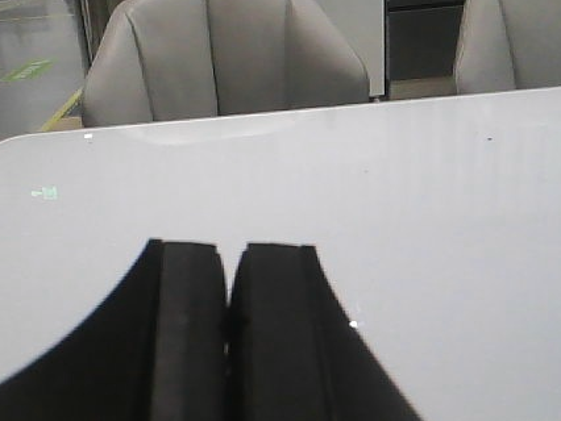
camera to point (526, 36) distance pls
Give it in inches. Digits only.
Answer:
41.2
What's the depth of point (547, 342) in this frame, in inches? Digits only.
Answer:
16.7
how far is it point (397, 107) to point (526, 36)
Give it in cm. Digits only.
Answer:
30.0
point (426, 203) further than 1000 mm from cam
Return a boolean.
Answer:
False
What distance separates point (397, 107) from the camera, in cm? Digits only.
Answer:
90.8
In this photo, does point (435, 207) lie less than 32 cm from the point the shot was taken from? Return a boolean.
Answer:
False
